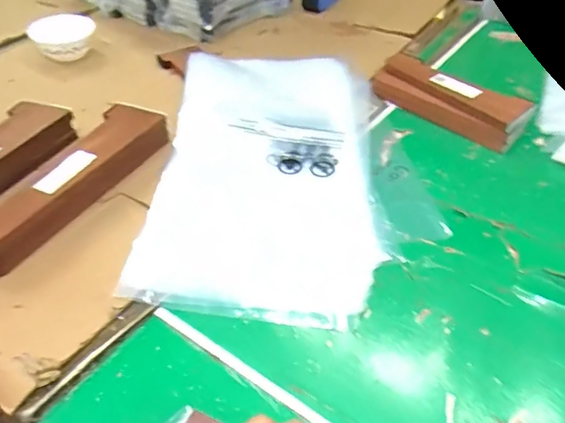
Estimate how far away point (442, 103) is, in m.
0.738
